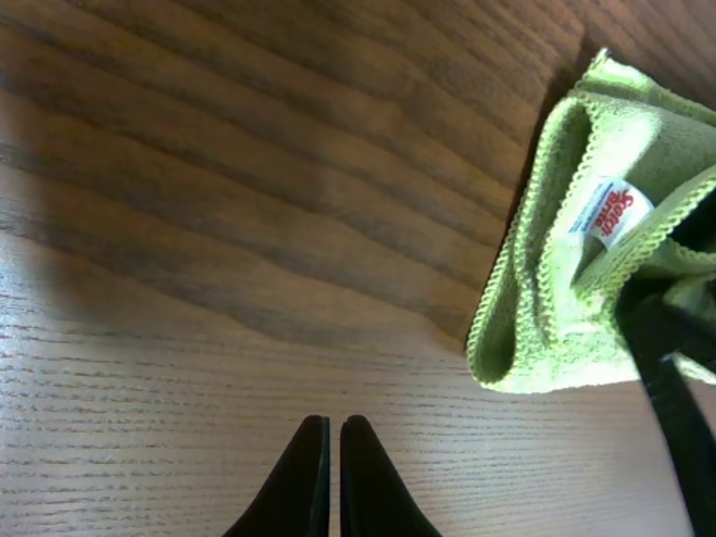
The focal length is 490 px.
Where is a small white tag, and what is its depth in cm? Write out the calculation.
Pixel: (618, 208)
Edge pixels: (598, 239), (631, 186)
Span in pixels = √((631 − 598)² + (239 − 186)²) = 62 px
True span ≈ 1.8 cm
Depth = focal length × true span ÷ span in pixels = 490 × 1.8 ÷ 62 = 14.2 cm
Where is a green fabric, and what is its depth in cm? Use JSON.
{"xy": [628, 133], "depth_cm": 13.9}
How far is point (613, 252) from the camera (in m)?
0.150
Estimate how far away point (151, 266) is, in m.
0.113
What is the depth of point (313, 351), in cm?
14.3
